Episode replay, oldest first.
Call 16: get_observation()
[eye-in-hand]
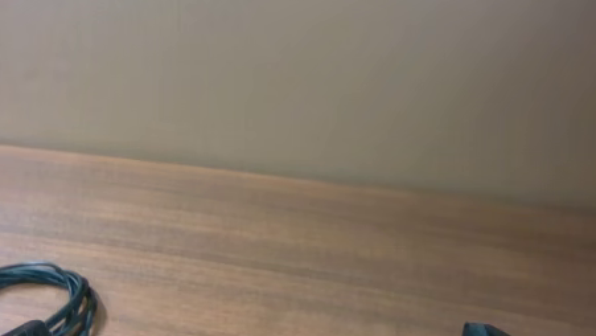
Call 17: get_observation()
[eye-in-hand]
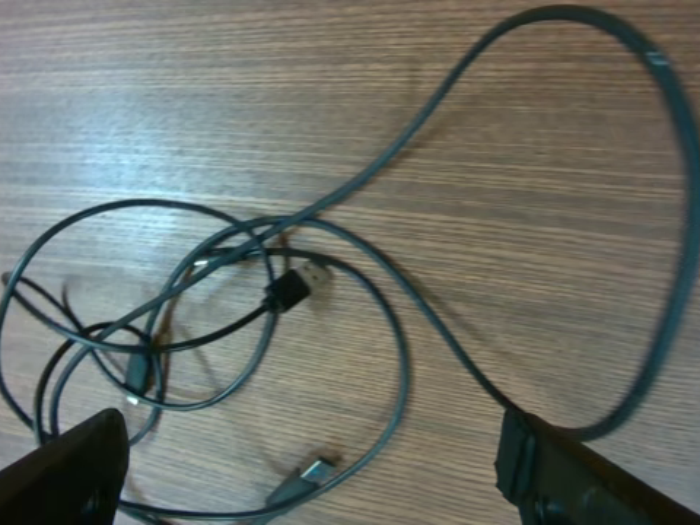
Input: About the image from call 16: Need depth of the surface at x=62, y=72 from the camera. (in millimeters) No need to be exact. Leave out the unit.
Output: 615
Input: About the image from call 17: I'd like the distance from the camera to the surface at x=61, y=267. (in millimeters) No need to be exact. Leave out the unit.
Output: 263
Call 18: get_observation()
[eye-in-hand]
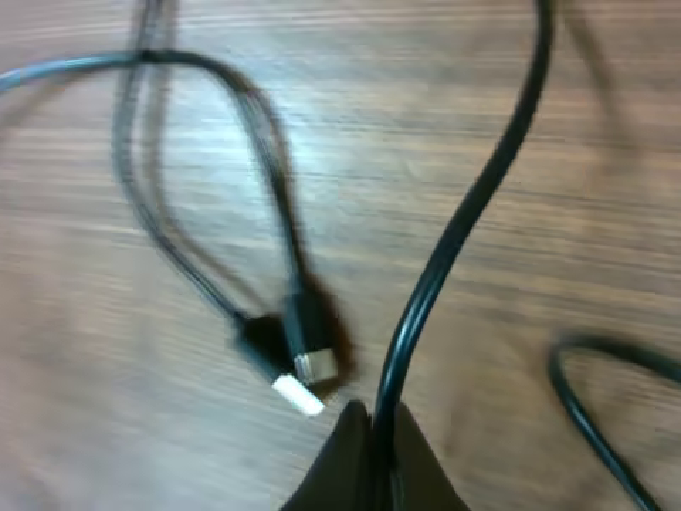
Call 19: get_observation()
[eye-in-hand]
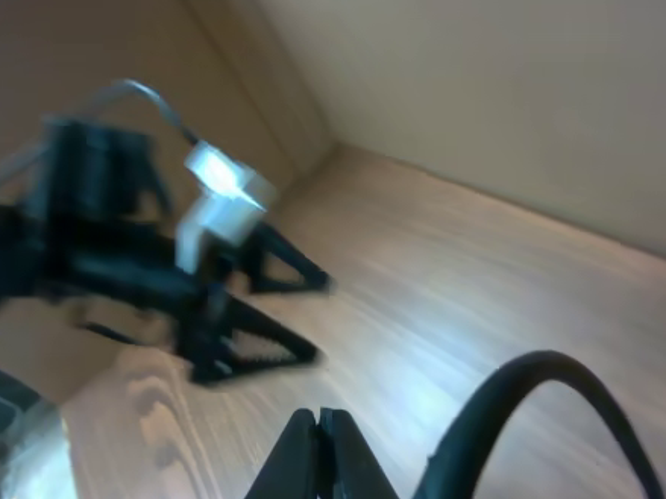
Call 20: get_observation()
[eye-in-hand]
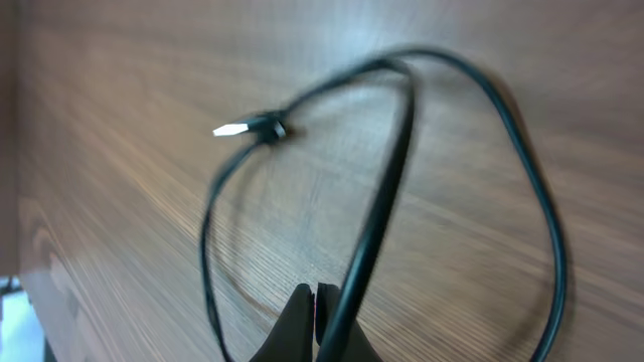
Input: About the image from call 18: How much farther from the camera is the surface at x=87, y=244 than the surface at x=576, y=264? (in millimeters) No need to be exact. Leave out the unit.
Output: 60
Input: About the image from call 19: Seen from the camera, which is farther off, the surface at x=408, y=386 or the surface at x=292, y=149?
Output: surface at x=292, y=149
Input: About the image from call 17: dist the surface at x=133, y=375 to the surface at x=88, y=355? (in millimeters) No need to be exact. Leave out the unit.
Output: 33
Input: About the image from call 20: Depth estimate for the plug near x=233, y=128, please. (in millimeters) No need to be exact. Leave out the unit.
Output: 214
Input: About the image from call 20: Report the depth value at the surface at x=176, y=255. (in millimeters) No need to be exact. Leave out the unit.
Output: 273
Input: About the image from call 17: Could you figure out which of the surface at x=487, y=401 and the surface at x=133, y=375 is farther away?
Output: surface at x=133, y=375
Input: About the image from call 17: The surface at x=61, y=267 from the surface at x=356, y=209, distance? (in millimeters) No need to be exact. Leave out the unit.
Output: 176
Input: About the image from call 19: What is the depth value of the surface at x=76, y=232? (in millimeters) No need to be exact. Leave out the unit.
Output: 337
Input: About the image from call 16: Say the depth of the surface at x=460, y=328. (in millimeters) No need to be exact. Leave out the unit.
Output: 375
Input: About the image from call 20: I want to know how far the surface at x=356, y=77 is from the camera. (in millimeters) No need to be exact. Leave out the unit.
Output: 158
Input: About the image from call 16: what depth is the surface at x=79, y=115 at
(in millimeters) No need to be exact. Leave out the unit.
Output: 639
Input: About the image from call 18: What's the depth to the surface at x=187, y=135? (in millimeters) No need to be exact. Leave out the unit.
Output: 139
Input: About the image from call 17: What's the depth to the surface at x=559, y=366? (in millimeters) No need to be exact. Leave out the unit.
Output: 209
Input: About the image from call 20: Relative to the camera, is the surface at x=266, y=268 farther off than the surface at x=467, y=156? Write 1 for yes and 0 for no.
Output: 1
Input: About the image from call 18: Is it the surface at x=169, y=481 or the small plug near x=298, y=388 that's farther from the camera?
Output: surface at x=169, y=481
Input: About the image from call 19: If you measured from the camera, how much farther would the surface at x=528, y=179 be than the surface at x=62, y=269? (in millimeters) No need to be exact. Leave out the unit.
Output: 340
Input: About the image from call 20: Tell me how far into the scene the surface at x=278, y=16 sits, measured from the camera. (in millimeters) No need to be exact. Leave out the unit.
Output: 185
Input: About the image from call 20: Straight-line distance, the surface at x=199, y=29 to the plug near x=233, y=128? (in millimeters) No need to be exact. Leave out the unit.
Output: 81
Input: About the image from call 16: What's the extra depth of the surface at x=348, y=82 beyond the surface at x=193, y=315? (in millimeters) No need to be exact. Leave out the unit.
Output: 239
